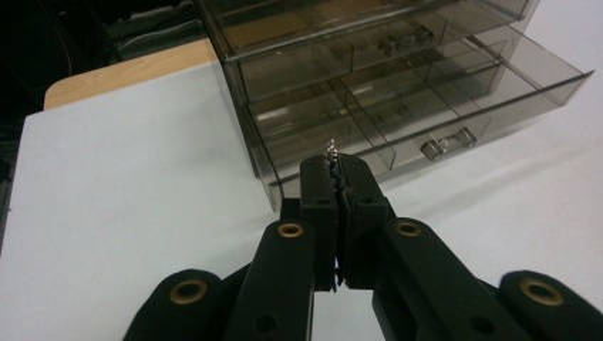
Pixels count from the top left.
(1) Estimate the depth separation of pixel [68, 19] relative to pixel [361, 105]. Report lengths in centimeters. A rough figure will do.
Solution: 109
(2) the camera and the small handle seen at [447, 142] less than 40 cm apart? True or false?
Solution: True.
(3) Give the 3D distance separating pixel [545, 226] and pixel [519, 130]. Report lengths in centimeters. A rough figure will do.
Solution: 9
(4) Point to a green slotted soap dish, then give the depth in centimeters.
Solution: No green slotted soap dish visible.
